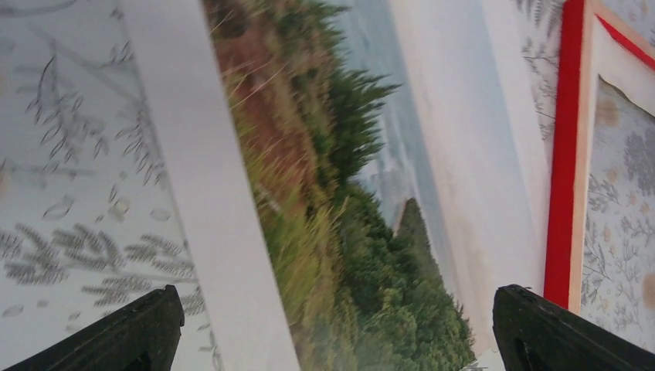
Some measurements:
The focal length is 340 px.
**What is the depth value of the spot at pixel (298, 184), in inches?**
7.4 inches

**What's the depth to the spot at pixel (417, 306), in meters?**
0.221 meters

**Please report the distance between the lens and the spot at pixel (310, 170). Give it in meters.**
0.193 meters

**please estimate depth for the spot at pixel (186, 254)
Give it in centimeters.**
16.1 centimeters

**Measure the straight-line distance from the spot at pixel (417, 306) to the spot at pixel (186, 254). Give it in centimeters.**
14.8 centimeters

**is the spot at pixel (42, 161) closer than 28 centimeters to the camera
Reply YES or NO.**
YES

